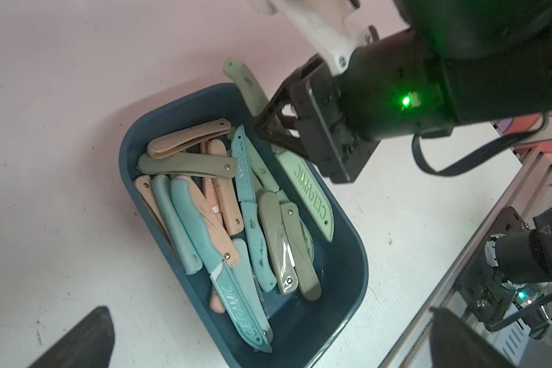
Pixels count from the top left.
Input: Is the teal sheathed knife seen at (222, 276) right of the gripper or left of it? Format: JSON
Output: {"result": "left"}
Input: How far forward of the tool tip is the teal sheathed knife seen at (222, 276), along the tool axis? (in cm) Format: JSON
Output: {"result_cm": 14.9}
